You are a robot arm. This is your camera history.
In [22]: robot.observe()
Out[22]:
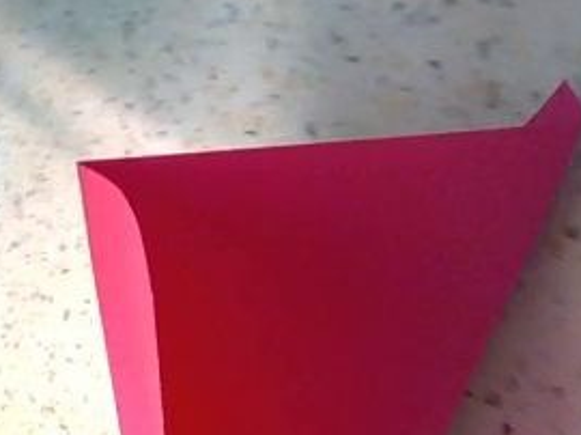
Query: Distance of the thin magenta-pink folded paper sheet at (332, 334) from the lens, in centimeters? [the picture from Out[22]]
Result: About 12.3 cm.
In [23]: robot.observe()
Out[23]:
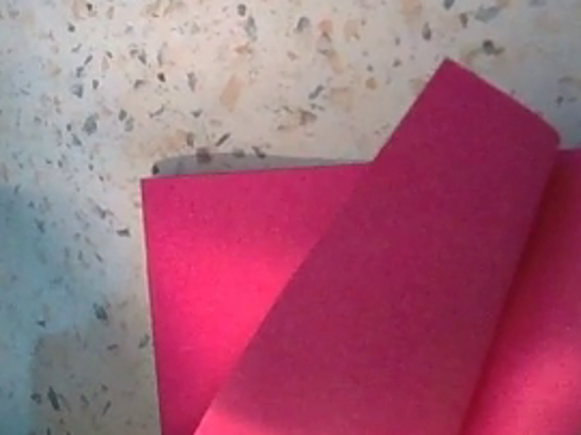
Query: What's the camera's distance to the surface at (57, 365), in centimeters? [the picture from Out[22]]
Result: Maybe 27.4 cm.
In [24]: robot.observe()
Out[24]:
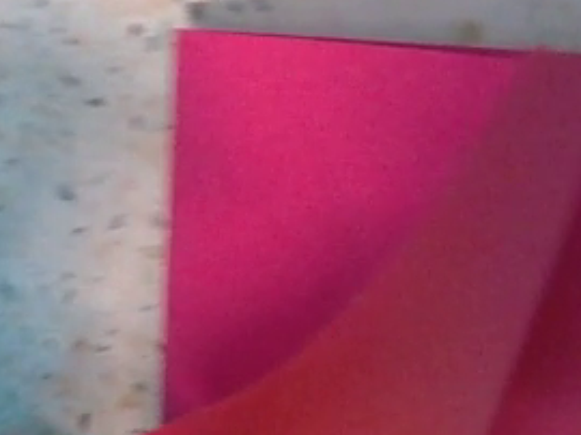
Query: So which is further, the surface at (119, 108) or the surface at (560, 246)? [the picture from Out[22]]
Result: The surface at (119, 108) is more distant.
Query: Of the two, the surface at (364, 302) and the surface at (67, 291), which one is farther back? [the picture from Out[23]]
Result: The surface at (67, 291), it's more distant.
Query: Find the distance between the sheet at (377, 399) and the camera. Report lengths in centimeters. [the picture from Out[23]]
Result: It's 10.1 cm away.
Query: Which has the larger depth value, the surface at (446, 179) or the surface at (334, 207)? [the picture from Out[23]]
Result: The surface at (334, 207) sits farther back.
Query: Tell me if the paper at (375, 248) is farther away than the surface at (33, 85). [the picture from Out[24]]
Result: no
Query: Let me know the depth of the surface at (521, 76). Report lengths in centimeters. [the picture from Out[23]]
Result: 10.5 cm from the camera.
